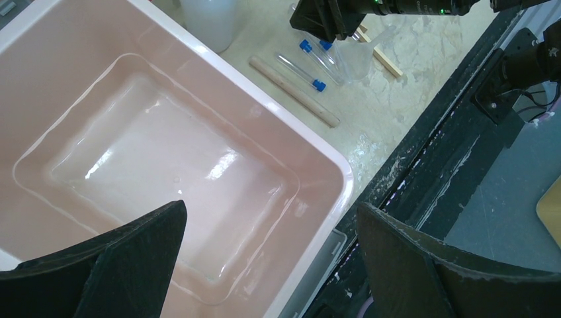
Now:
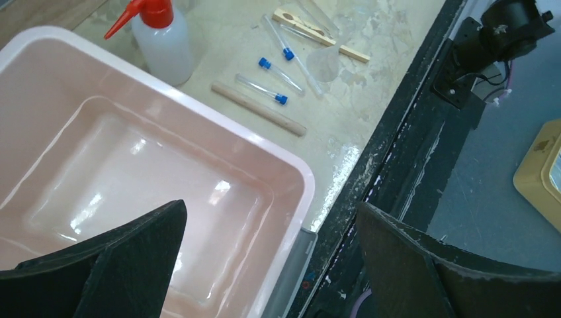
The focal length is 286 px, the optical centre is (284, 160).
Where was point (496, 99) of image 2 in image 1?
[536, 120]
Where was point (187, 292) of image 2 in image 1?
[197, 267]
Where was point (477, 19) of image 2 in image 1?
[535, 32]
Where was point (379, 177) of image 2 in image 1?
[403, 182]
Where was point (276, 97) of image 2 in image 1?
[314, 83]
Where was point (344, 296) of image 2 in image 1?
[350, 295]
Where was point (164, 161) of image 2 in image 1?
[191, 132]
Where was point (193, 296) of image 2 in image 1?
[203, 272]
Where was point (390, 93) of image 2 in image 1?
[429, 97]
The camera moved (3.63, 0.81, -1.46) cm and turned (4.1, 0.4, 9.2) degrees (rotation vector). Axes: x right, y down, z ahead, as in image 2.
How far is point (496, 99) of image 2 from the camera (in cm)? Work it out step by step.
Match in image 1: (536, 120)
Lens distortion: small
Without the rotation = (536, 120) rotated by (-4.1, -0.4, -9.2) degrees = (522, 102)
Disparity in x = 522 - 496 = 26 px
Pixels from centre = 522 - 284 = 238 px
Depth = (focal length * move right - pixels from centre * move ahead) / disparity = (286 * 3.63 - 238 * (-1.46)) / 26 = (1038.18 - (-347.48)) / 26 = 1385.66 / 26 = 53.3 cm
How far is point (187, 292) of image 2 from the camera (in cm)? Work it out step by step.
Match in image 1: (197, 267)
Lens distortion: small
Without the rotation = (197, 267) rotated by (-4.1, -0.4, -9.2) degrees = (213, 304)
Disparity in x = 213 - 187 = 26 px
Pixels from centre = 213 - 284 = -71 px
Depth = (focal length * move right - pixels from centre * move ahead) / disparity = (286 * 3.63 - (-71) * (-1.46)) / 26 = (1038.18 - 103.66) / 26 = 934.52 / 26 = 35.9 cm
